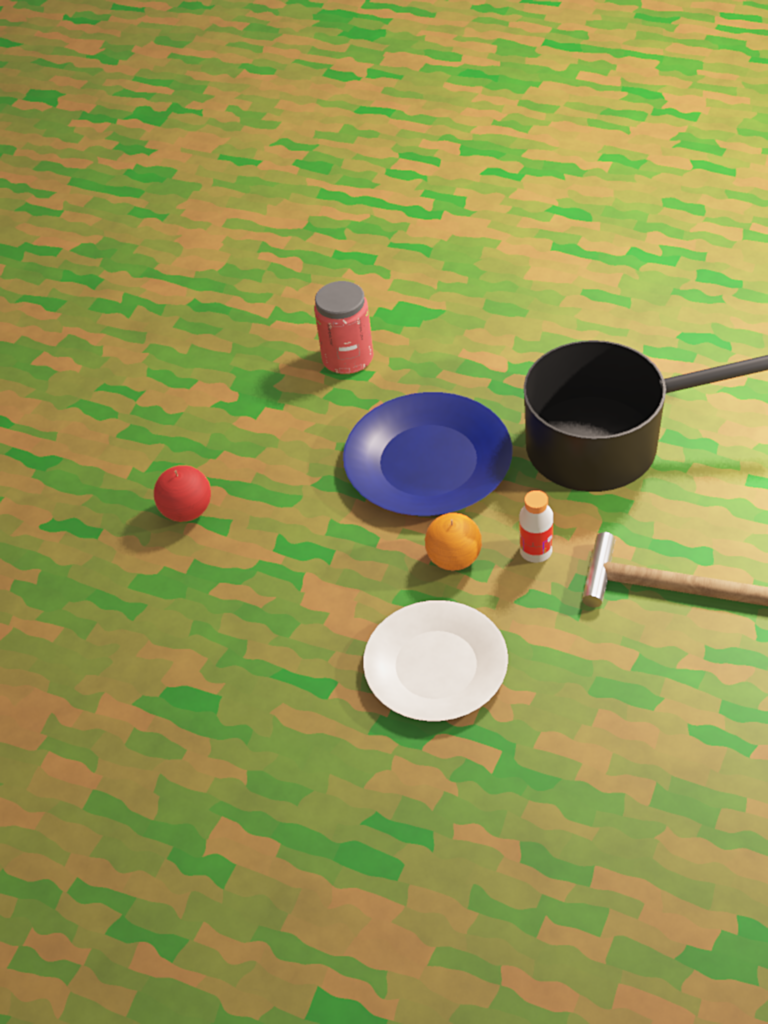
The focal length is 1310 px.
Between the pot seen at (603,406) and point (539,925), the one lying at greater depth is the pot seen at (603,406).
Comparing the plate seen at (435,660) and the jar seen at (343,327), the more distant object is the jar.
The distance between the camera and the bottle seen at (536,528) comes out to 1.76 meters.
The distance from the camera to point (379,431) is 1.99 meters.
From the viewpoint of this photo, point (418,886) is 1.52 meters away.
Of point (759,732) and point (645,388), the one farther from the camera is point (645,388).
